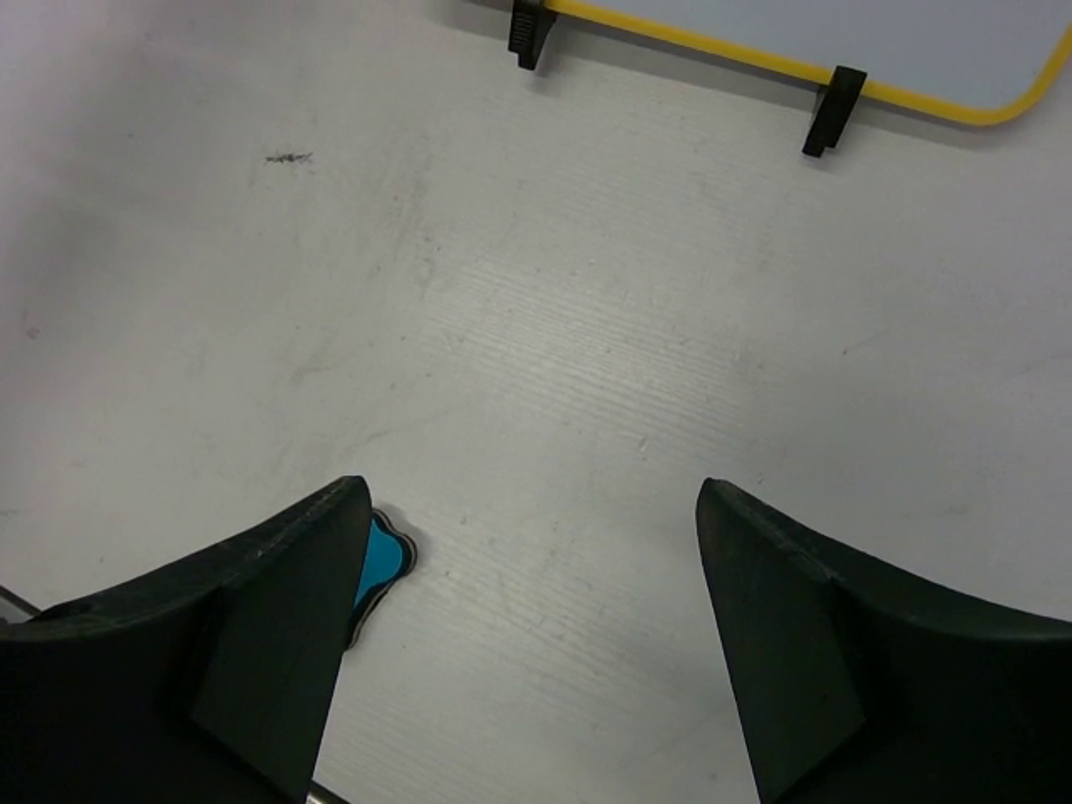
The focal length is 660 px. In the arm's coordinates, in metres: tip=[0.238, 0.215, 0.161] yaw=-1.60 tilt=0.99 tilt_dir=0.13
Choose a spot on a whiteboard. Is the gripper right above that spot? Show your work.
Whiteboard: pixel (974, 62)
Spot straight below the gripper: (606, 475)
Error right in the picture ≈ 0.157 m
Error up in the picture ≈ 0.170 m
Picture right, in the arm's axes = (cos(yaw), sin(yaw)) = (cos(-1.60), sin(-1.60)) = (-0.029, -1.000)
Picture up, in the arm's axes = (-sin(yaw), cos(yaw)) = (1.000, -0.029)
Move = error right * picture right + error up * picture up = 0.157 * (-0.029, -1.000) + 0.170 * (1.000, -0.029) = (0.165, -0.162) m
New position = tip + move = (0.238, 0.215) + (0.165, -0.162) = (0.403, 0.053) m
Distance to move = sqrt(0.165^2 + (-0.162)^2) = 0.231 m
Lined up (within 0.02 m)? 0.231 >= 0.02, so no
